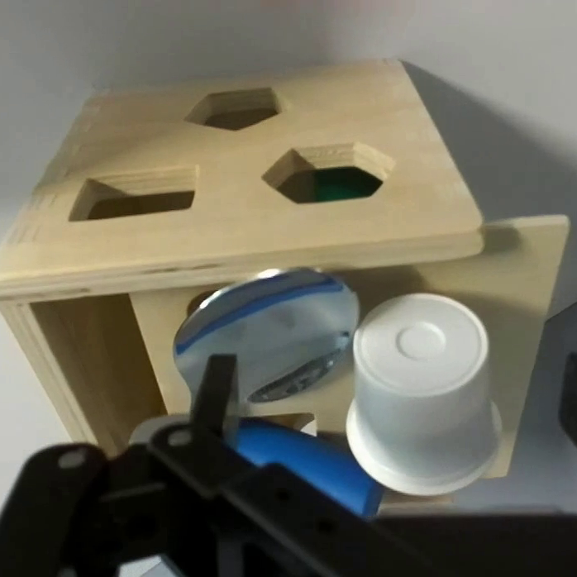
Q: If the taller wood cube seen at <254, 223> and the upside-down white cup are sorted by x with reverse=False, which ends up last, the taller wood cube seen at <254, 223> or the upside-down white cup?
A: The upside-down white cup
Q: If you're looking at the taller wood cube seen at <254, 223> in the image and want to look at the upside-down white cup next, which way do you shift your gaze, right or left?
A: Right
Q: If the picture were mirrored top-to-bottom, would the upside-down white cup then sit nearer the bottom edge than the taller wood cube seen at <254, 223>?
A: No
